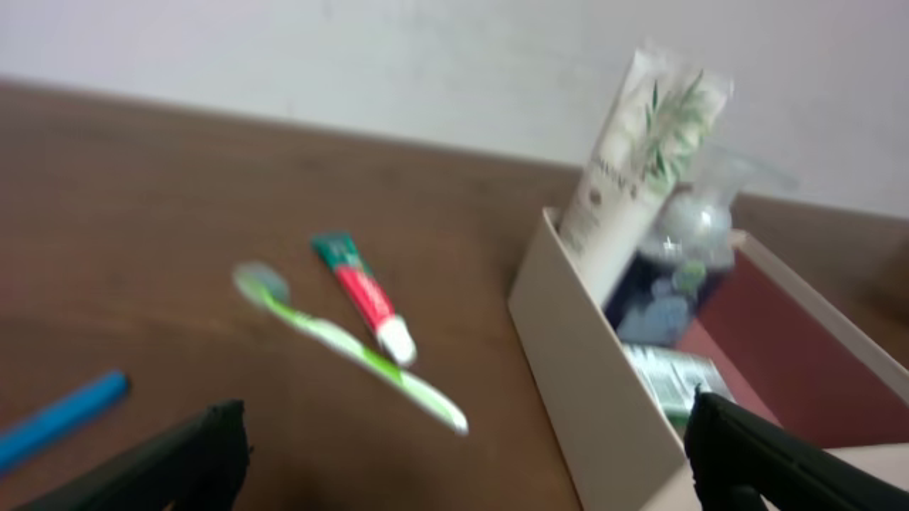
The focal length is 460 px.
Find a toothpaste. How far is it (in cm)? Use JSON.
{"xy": [335, 247], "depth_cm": 36.8}
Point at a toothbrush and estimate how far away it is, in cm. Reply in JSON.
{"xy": [260, 283], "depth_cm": 31.9}
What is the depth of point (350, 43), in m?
0.520
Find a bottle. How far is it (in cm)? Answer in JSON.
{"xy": [683, 261], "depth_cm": 30.7}
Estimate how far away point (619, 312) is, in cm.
33.7
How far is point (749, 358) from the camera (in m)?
0.366
